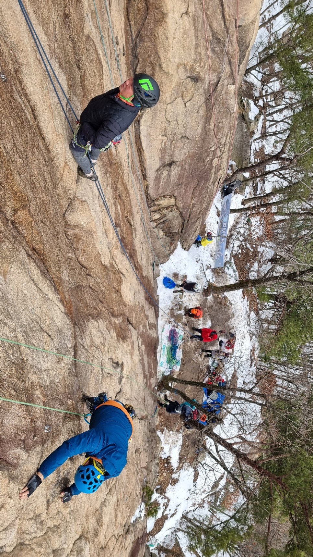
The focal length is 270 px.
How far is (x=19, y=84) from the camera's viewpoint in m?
2.82

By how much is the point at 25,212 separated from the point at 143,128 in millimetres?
4111

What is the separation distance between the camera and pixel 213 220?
1099 centimetres

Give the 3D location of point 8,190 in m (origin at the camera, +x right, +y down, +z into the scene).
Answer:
(-1.51, -0.89, 2.79)

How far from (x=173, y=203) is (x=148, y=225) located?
1020mm

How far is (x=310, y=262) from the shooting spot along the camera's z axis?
10.1 m

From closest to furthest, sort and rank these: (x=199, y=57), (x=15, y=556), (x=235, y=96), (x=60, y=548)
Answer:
(x=15, y=556) → (x=60, y=548) → (x=199, y=57) → (x=235, y=96)

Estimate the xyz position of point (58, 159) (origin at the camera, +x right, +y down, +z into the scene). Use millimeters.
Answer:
(-1253, -1513, 3488)

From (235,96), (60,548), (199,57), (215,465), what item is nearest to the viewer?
(60,548)

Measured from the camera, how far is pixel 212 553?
25.9 ft

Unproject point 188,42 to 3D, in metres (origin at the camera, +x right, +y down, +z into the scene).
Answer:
(0.66, -4.84, 5.62)

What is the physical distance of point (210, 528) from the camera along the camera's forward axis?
8.48 metres

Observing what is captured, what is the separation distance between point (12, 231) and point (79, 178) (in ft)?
4.93

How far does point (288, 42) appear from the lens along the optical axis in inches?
402

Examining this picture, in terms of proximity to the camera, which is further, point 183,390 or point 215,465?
point 215,465

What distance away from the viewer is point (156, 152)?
6520mm

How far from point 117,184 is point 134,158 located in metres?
1.24

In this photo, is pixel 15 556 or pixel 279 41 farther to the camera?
pixel 279 41

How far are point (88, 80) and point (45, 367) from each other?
413 centimetres

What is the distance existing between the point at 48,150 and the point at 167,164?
414 cm

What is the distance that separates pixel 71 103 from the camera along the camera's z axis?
147 inches

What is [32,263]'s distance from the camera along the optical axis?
3.13 metres
